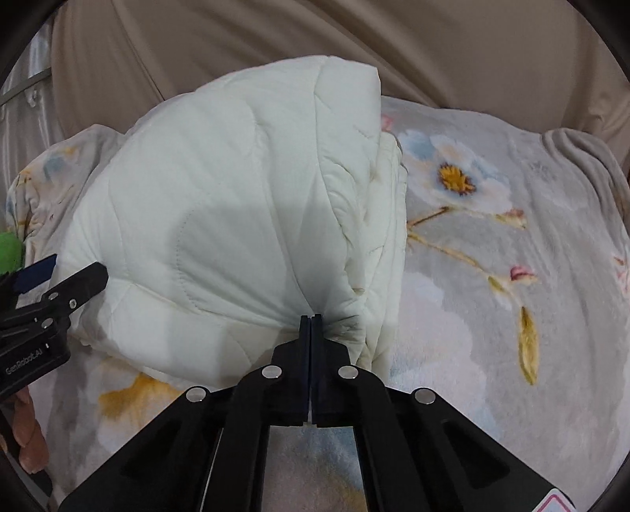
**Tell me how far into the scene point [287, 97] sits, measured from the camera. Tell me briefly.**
4.6 in.

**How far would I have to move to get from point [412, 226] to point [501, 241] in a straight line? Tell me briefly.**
Roughly 4.0 in.

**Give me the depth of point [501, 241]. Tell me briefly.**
7.8 in from the camera.

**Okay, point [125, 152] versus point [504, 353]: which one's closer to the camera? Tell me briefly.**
The closer one is point [125, 152].

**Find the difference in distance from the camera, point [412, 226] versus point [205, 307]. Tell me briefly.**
Point [412, 226] is 4.2 in farther back.

